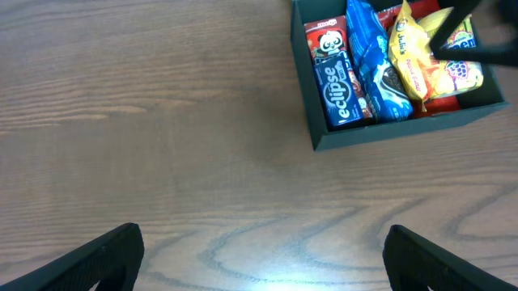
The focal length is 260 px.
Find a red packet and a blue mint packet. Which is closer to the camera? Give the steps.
Red packet: pixel (326, 35), depth ≈ 33.0 cm
Blue mint packet: pixel (344, 112), depth ≈ 29.6 cm
Depths: 29.6 < 33.0
Closer to the camera: blue mint packet
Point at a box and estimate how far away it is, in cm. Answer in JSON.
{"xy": [324, 141], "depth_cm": 30.5}
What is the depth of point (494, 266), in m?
0.308
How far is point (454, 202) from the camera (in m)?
0.328
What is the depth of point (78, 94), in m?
0.406
